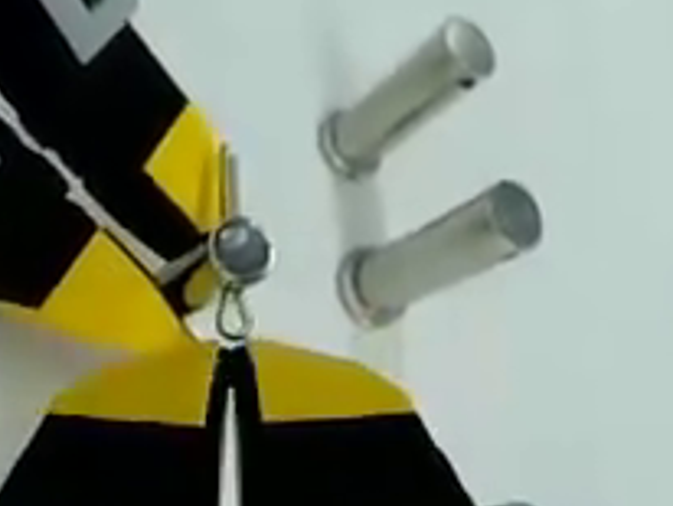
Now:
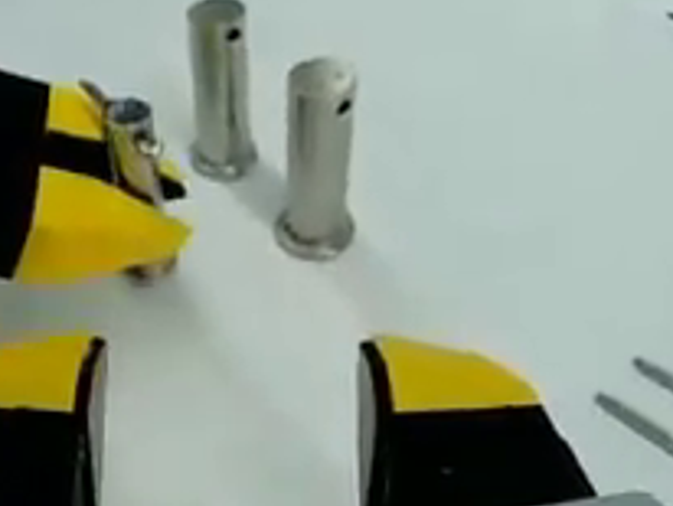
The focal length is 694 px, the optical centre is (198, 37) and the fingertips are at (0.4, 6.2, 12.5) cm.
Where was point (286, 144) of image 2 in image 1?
[430, 228]
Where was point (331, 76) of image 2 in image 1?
[526, 226]
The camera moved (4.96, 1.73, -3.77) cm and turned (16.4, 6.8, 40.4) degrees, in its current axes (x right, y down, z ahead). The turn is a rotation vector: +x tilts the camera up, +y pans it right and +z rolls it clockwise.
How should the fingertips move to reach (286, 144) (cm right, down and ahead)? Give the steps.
Same point in image 1: (430, 228)
Lens distortion: too large to triangulate
Depth by eye ≈ 20.2 cm
Right of the camera = (x - centre x) × depth / focal length = (286 - 198) × 20.2 / 694 = 2.6 cm
Down from the camera = (y - centre y) × depth / focal length = (144 - 37) × 20.2 / 694 = 3.1 cm
Offset = (right, down, depth) - fingertips = (2.6, 3.1, 20.2) - (0.4, 6.2, 12.5) = (2.2, -3.1, 7.7) cm
If I closed now, would that point be between the fingertips? no
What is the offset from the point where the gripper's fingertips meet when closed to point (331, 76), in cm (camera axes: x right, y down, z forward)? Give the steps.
Same point in image 1: (526, 226)
Lens distortion: too large to triangulate
Depth by eye ≈ 18.6 cm
Right of the camera = (x - centre x) × depth / focal length = (331 - 198) × 18.6 / 694 = 3.6 cm
Down from the camera = (y - centre y) × depth / focal length = (76 - 37) × 18.6 / 694 = 1.0 cm
Offset = (right, down, depth) - fingertips = (3.6, 1.0, 18.6) - (0.4, 6.2, 12.5) = (3.2, -5.2, 6.1) cm
If I closed now, would that point be between the fingertips? no
